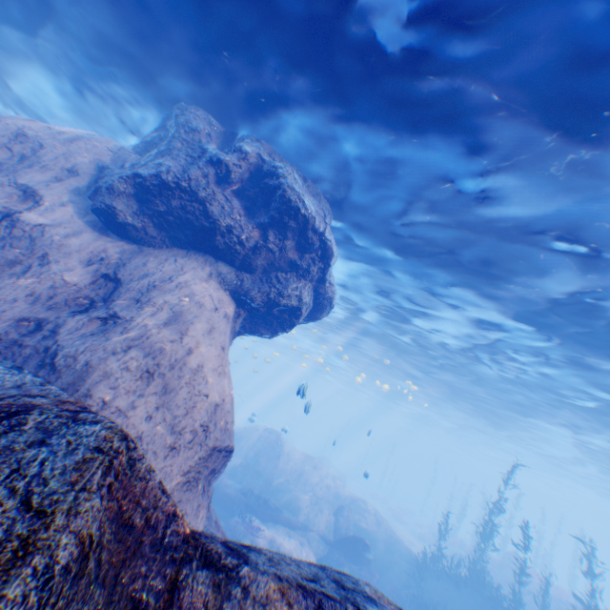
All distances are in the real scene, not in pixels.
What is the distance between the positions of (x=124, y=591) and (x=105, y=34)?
38.8 feet

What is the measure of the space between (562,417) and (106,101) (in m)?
28.5

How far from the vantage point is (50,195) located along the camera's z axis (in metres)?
7.14

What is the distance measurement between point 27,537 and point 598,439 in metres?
28.6

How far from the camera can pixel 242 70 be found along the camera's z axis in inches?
288

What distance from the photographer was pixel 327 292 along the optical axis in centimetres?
959

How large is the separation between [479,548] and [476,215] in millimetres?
17423

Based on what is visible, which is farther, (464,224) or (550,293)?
(550,293)

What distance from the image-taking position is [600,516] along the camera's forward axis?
59.4 meters

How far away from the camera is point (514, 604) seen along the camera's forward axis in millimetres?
13352

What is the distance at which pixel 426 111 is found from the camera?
20.7 ft

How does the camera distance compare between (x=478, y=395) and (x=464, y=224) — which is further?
(x=478, y=395)

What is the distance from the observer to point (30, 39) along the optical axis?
9.70m

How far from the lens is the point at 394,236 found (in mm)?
10445

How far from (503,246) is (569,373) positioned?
9.17 metres

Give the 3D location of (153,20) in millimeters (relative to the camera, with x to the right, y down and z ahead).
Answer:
(-3562, -6708, 7191)

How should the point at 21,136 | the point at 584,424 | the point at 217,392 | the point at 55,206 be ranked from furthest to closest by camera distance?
1. the point at 584,424
2. the point at 21,136
3. the point at 55,206
4. the point at 217,392

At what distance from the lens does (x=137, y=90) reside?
9.58 metres

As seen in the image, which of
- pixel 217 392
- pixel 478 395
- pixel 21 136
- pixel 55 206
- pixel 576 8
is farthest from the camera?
pixel 478 395

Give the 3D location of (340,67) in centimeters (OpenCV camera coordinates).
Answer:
(73, -489, 627)

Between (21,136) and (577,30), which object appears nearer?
(577,30)

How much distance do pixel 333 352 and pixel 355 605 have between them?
30.6 m

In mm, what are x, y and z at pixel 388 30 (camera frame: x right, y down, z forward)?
(1467, -4819, 5363)
